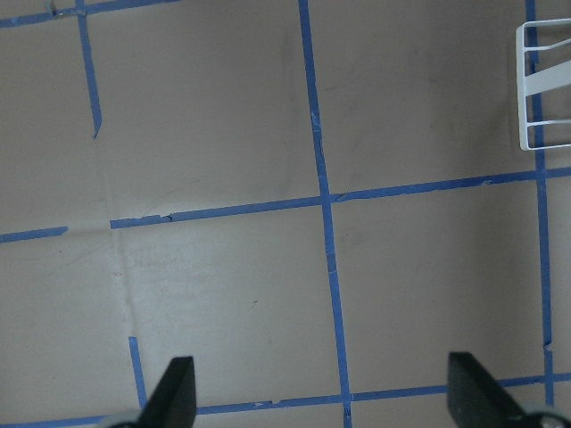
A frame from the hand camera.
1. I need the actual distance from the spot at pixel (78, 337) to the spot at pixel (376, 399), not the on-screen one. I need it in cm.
36.7
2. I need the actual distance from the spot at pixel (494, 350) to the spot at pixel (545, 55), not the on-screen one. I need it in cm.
33.4
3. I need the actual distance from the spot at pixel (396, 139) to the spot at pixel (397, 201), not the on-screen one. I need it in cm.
6.9
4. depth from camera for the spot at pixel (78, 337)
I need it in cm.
50.2
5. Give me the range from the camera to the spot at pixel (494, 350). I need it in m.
0.484
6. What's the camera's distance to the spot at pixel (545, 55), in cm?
44.2
